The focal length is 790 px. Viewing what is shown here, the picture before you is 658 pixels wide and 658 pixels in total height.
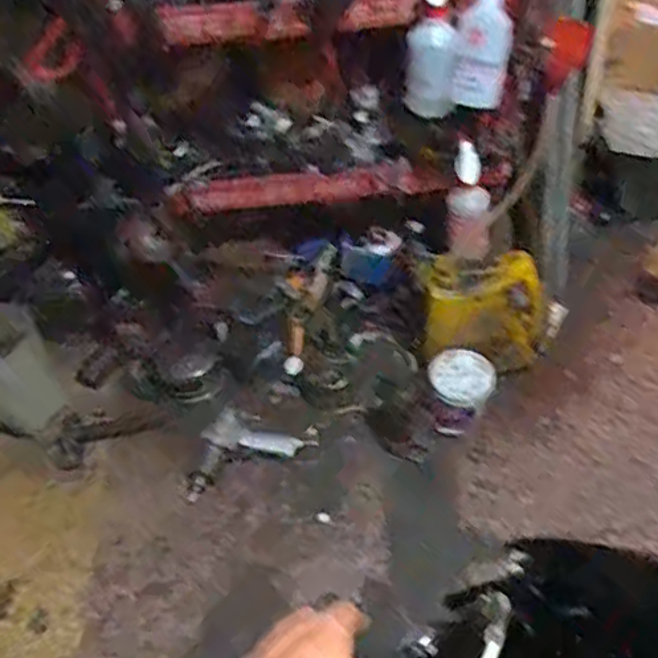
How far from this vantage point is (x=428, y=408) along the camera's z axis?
61.51 inches

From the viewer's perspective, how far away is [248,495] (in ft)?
4.927

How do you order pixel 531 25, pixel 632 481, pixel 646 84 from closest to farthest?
pixel 531 25, pixel 632 481, pixel 646 84

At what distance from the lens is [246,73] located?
1.447 m

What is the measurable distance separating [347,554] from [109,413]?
1.916ft

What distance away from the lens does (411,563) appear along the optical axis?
1.507m

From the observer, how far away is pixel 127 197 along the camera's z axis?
1449mm

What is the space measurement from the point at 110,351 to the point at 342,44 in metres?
0.767

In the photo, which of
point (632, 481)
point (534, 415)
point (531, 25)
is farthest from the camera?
point (534, 415)

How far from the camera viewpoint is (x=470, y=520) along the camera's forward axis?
4.892ft

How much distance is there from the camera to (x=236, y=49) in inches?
55.15

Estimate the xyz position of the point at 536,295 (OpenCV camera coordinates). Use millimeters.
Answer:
(410, -65, 1552)

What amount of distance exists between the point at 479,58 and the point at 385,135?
0.263 metres

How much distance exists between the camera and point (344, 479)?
152.1 centimetres

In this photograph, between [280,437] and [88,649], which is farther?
[280,437]

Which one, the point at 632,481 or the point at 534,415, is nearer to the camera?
the point at 632,481

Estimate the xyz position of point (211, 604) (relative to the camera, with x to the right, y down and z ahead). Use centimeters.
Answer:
(-21.0, 49.2, 142.6)

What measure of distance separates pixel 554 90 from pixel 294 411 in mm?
793

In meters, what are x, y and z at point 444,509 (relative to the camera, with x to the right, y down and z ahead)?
(0.221, 0.345, 1.512)

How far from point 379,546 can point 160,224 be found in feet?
2.375

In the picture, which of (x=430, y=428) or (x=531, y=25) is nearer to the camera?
(x=531, y=25)

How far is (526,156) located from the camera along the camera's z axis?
57.85 inches

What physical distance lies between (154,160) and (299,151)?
31.0cm
